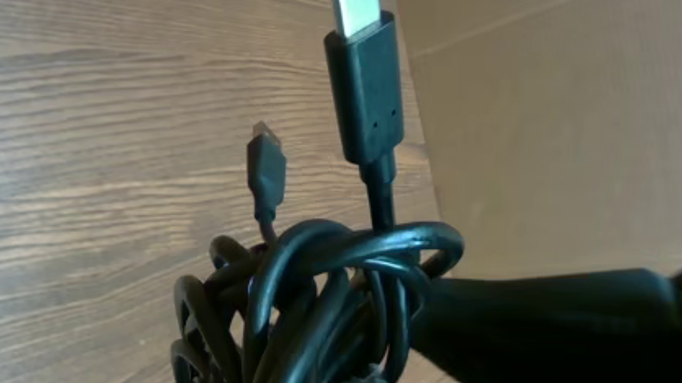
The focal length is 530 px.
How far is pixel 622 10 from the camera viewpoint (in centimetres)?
77.3

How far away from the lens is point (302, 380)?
86 millimetres

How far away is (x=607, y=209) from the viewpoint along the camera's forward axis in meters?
0.81

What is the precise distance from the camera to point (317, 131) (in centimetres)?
69.8

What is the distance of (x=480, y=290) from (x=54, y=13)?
1.419 ft

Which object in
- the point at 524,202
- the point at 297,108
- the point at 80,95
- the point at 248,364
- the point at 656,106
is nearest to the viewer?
the point at 248,364

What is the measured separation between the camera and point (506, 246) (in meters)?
0.89

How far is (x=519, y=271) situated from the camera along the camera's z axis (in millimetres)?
885

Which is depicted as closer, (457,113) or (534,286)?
(534,286)

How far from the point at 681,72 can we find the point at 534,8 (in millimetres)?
211

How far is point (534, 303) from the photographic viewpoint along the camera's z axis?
0.478 feet

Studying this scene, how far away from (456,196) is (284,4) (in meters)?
0.43

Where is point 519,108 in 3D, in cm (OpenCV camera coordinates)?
(26.9, -12.5, 85.9)

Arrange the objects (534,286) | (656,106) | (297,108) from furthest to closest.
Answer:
(656,106) > (297,108) > (534,286)

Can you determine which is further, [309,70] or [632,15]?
[632,15]

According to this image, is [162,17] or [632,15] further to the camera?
[632,15]

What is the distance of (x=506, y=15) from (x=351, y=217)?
40.3cm

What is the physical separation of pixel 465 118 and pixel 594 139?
19.2 centimetres

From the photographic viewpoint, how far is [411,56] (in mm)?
946

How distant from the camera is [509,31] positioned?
2.807 feet

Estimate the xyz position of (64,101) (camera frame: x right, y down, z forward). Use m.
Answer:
(-0.230, -0.075, 0.422)

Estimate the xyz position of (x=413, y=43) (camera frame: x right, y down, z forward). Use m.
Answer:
(0.119, -0.251, 0.942)

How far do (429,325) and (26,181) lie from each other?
14.02 inches
